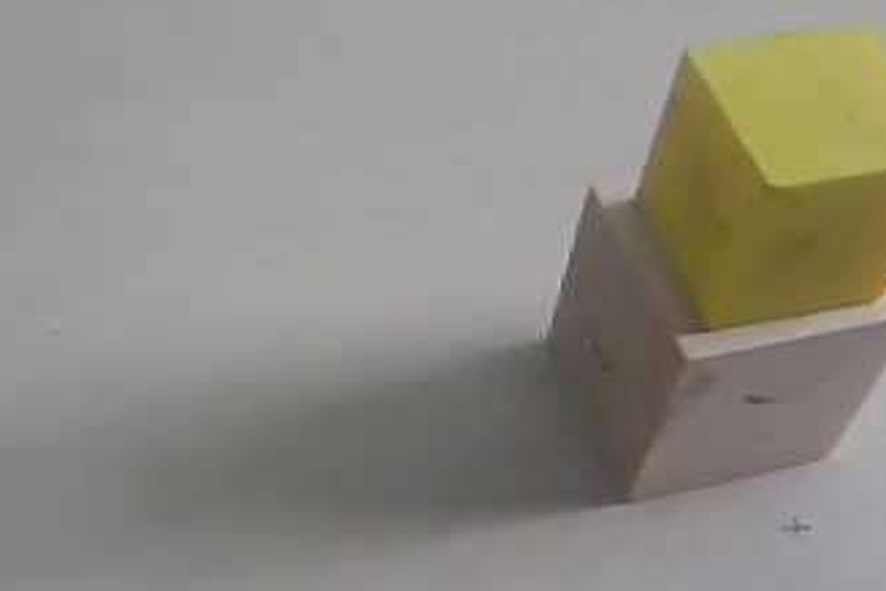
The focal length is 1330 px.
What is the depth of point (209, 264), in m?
0.53
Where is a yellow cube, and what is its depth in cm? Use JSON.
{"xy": [803, 164], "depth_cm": 36.7}
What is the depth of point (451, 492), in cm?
47.0
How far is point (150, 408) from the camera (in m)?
0.48
